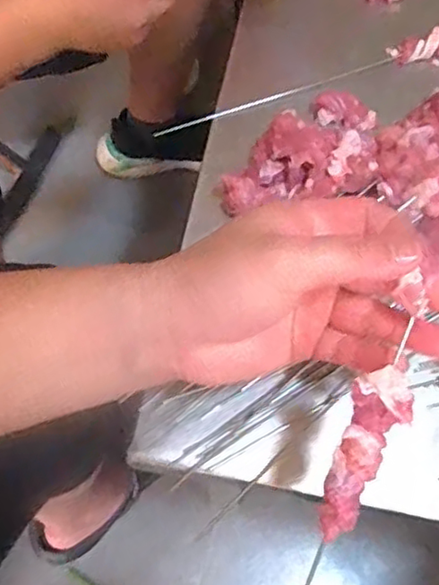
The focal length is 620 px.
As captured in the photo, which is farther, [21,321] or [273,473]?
[273,473]

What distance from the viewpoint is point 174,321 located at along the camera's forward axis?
0.29 metres

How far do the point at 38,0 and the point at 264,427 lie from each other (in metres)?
0.35

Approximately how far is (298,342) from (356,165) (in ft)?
0.47

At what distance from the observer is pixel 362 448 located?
276 millimetres

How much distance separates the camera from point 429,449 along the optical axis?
14.59 inches

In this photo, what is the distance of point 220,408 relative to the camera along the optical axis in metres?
0.38

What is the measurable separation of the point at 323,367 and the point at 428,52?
0.28 meters

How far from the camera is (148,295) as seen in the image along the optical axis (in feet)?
0.96

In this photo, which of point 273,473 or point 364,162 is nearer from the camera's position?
point 273,473

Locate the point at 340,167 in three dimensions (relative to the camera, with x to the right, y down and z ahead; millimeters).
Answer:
(80, -83, 407)

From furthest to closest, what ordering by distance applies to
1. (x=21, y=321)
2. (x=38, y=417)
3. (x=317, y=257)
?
1. (x=38, y=417)
2. (x=21, y=321)
3. (x=317, y=257)

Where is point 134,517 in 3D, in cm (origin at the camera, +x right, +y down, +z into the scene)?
(-11.6, 30.7, 86.8)

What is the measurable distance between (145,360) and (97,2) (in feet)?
0.97

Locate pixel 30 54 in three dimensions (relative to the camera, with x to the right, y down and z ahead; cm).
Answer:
(-14.9, -18.9, 48.8)

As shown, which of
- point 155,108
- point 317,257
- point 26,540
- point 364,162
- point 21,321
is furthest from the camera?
point 155,108

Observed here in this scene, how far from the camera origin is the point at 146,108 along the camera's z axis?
3.285 ft

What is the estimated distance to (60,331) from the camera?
0.996ft

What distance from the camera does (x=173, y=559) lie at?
0.86 metres

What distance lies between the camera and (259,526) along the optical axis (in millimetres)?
873

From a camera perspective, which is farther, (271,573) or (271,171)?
(271,573)

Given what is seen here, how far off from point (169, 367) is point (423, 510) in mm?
169
